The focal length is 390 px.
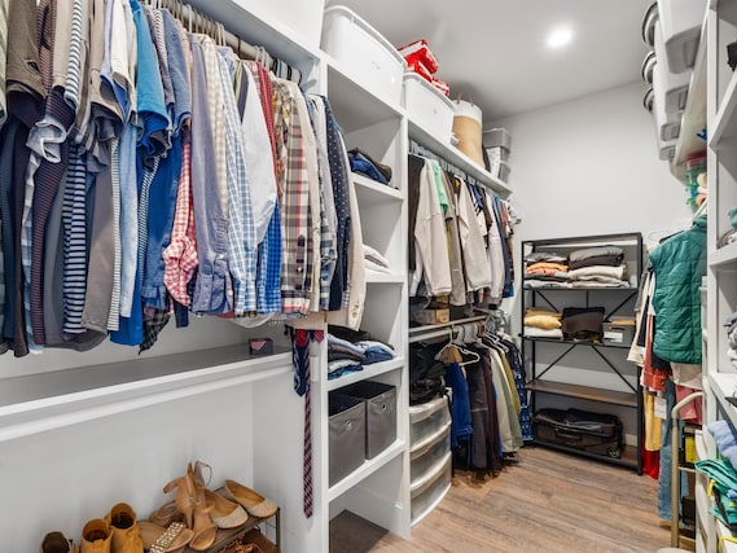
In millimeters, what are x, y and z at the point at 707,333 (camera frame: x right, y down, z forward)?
(1087, 183, 1267)

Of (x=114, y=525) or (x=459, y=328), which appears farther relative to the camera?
(x=459, y=328)

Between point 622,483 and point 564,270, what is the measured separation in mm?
1331

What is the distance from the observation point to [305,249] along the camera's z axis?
105 cm

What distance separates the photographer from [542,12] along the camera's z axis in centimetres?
196

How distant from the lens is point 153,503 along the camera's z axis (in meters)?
1.30

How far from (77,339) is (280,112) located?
76 centimetres

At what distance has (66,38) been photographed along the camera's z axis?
0.69 meters

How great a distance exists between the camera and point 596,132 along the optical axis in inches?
114

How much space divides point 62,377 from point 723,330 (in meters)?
1.87

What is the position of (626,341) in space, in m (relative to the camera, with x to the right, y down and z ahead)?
(1.68, 0.42, 2.57)

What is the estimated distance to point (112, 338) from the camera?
0.80 meters

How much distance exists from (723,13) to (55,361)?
207cm

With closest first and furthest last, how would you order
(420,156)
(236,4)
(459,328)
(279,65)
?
(236,4) < (279,65) < (420,156) < (459,328)

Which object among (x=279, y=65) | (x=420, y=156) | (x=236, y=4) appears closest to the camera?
(x=236, y=4)

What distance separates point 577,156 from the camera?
2983 mm

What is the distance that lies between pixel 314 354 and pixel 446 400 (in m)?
1.08

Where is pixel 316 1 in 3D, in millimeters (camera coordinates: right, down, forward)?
(-176, -928, 1305)

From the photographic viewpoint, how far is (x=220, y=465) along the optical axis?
1.48m

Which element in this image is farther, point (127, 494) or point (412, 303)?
point (412, 303)

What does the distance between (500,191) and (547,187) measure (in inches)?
13.7

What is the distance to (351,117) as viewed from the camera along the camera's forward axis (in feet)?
6.05

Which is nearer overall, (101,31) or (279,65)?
(101,31)
